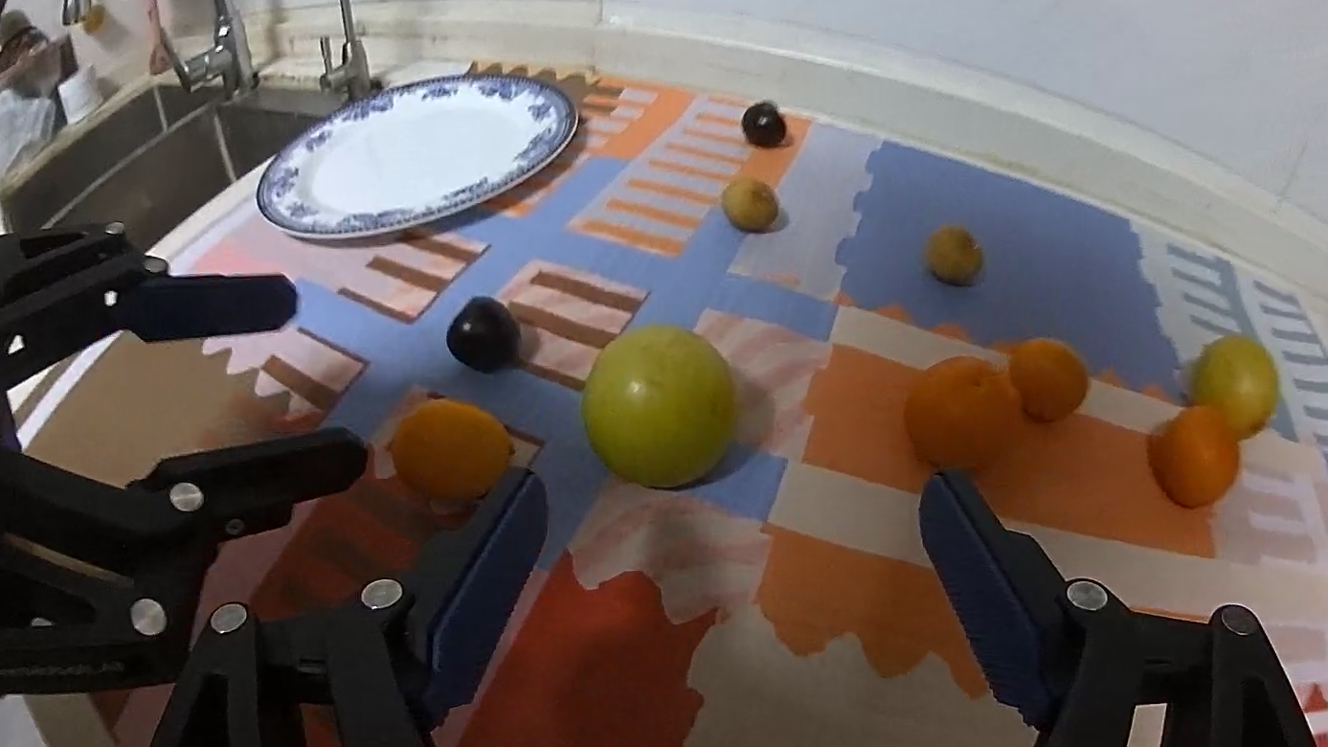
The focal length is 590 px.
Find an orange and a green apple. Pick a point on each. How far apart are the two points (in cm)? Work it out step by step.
Orange: at (452, 447), depth ≈ 15.4 cm
Green apple: at (658, 402), depth ≈ 15.9 cm
Difference across the image ≈ 6.3 cm
Depth difference = 15.9 - 15.4 = 0.5 cm
Total distance = √(difference across the image² + depth difference²) = √(6.3² + 0.5²) = 6.3 cm
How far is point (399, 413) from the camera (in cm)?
18.8
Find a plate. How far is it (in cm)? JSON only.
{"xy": [419, 168], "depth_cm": 31.4}
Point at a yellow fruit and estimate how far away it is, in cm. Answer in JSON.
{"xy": [1235, 383], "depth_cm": 18.8}
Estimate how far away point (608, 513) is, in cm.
17.1
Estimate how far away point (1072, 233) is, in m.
0.321
